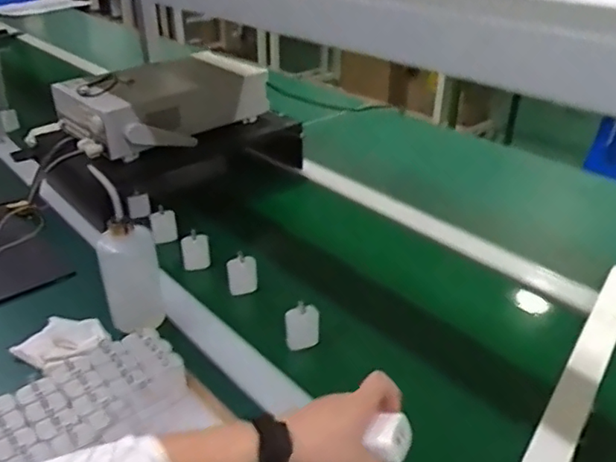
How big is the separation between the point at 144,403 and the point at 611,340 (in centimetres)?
57.5

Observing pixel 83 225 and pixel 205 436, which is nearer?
pixel 205 436

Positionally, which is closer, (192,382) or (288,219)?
(192,382)

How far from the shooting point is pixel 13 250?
0.928 meters

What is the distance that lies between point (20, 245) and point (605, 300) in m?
0.881

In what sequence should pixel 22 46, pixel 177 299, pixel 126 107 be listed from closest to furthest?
pixel 177 299, pixel 126 107, pixel 22 46

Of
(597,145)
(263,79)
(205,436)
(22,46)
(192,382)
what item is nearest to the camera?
(205,436)

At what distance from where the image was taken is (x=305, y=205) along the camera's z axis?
108.5cm

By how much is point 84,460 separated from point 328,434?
192mm

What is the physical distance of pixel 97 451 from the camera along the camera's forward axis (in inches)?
17.04

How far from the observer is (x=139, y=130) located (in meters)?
1.003

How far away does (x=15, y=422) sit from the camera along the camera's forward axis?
1.914 ft

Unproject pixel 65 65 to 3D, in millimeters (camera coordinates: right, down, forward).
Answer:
(-881, -600, 2113)

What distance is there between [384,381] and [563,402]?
0.261m

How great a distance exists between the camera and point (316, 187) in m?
1.101

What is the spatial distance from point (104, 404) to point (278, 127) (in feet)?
2.320

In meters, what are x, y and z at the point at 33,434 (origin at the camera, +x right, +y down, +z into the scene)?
(-0.277, 0.205, 0.586)

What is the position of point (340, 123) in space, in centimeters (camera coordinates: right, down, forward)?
(7.9, -26.3, 143.5)

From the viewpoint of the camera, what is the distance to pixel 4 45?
6.965 feet

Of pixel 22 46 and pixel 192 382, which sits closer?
pixel 192 382

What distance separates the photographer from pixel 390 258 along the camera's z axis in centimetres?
106.6

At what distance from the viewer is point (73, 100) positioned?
1.026 metres

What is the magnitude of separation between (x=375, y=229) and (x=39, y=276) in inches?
22.29
